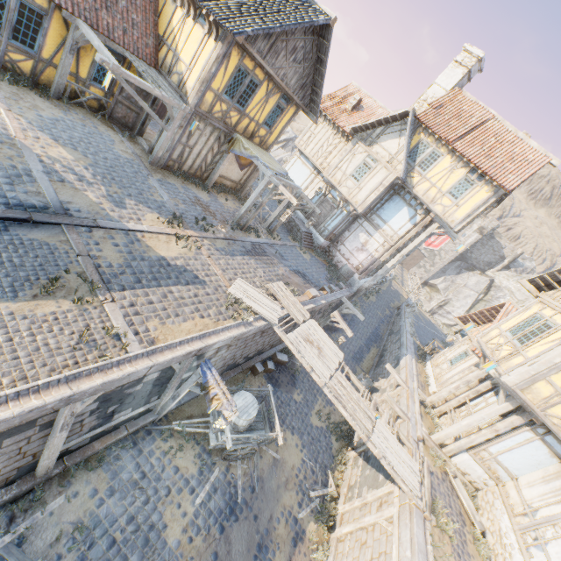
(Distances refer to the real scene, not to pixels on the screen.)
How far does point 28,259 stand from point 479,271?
5730 cm

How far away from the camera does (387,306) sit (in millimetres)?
28547

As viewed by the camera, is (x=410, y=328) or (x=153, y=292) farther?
(x=410, y=328)

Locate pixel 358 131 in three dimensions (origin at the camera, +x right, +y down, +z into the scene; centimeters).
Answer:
(513, -977, 1833)

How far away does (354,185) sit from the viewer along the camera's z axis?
18531mm

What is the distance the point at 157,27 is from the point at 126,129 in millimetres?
4304

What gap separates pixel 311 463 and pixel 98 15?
18.4m

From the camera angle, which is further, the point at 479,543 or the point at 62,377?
the point at 479,543

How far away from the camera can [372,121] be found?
680 inches

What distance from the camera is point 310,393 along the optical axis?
1428 cm

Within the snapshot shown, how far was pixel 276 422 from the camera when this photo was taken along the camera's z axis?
353 inches

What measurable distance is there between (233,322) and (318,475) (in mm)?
7437

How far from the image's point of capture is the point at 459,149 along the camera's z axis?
51.2 ft

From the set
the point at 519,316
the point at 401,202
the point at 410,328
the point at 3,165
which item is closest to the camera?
the point at 3,165

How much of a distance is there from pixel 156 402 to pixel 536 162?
2154cm

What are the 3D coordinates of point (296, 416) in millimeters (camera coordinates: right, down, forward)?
(722, 6070, 12492)

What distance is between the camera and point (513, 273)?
4619cm

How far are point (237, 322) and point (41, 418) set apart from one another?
491cm

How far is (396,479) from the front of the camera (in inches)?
340

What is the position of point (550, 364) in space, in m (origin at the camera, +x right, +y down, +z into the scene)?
(8.80, 2.73, 9.16)

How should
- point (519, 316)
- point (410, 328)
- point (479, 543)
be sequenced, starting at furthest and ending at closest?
point (410, 328)
point (519, 316)
point (479, 543)

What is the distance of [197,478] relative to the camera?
26.8 ft

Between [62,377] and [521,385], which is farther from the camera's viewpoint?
[521,385]
